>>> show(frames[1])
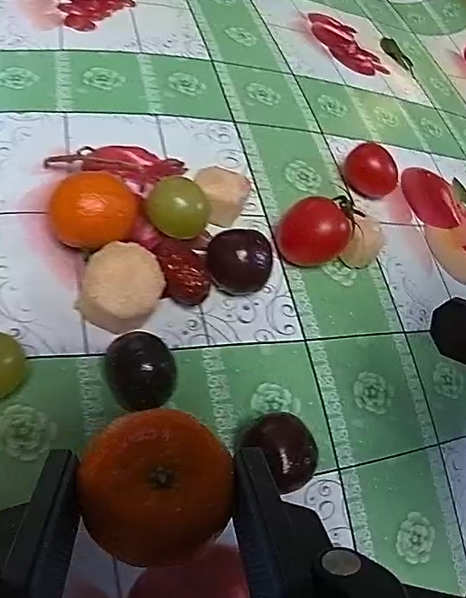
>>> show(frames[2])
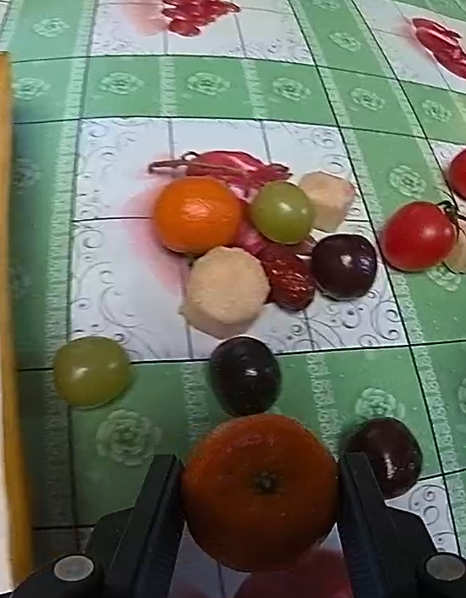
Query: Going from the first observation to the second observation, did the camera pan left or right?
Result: Left
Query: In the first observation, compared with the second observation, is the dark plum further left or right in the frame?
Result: Left
